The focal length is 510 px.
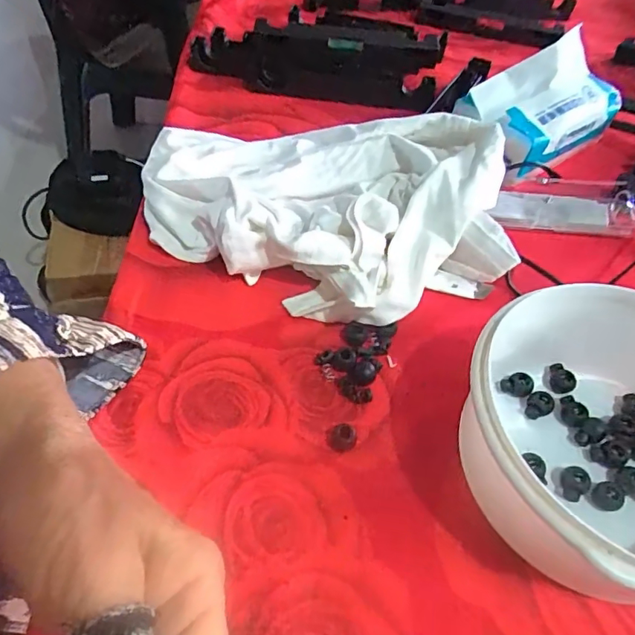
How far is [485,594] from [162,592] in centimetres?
16.8

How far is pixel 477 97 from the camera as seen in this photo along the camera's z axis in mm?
452

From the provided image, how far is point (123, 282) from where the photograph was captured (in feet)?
1.208

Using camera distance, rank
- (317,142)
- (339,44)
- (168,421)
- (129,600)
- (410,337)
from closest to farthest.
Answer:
1. (129,600)
2. (168,421)
3. (410,337)
4. (317,142)
5. (339,44)

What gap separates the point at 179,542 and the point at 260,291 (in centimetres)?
21.2

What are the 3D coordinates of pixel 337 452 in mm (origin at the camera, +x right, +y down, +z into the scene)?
(12, 80, 299)

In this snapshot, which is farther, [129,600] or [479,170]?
[479,170]

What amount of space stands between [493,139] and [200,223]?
0.239 m

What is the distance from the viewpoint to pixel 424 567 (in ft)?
0.859

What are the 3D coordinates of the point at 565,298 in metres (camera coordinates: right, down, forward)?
(0.146, -0.011, 0.297)

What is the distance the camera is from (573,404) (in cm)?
31.7

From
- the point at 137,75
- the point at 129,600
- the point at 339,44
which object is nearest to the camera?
the point at 129,600

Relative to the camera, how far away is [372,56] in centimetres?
53.3

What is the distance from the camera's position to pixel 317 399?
322mm

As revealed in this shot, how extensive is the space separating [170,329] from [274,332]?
0.070 meters

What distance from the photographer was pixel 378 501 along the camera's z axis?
28.3cm

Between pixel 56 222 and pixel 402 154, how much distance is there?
60.4 centimetres

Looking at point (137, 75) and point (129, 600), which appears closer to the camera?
point (129, 600)

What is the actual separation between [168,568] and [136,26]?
87.1cm

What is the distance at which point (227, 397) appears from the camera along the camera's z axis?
1.027ft

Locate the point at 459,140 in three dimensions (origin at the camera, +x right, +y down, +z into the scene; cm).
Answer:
(12.2, -15.1, 43.4)

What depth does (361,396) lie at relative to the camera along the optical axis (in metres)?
0.323
